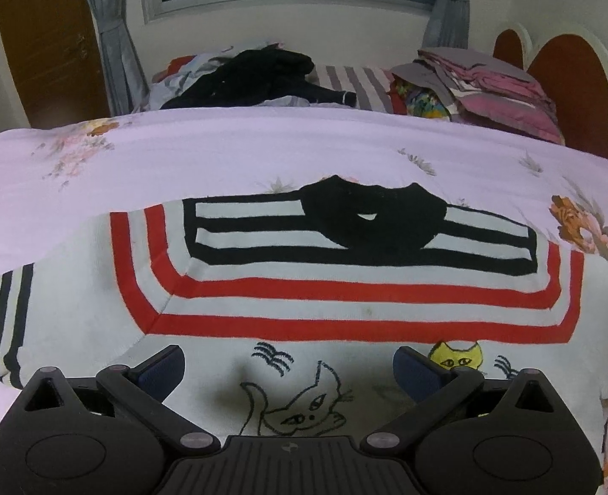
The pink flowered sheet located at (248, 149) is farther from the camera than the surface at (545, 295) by 15.5 cm.
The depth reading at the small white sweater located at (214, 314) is 23.8 cm.
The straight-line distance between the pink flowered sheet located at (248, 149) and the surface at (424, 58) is 113.8 cm.
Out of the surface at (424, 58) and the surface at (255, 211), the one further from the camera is the surface at (424, 58).
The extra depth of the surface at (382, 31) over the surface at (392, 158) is 104.5 cm.
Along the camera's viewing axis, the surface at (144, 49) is 143.8 cm out.
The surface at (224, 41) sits 146.8 cm from the camera.
